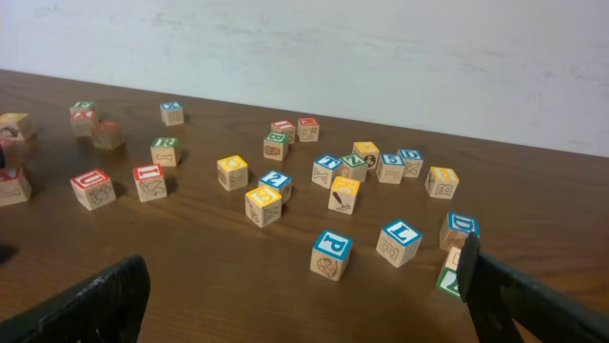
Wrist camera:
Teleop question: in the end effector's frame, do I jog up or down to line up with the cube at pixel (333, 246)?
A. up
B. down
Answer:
B. down
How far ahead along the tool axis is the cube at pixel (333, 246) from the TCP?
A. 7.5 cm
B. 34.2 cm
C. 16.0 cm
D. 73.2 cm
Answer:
C. 16.0 cm
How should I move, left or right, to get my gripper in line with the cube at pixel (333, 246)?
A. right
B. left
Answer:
A. right
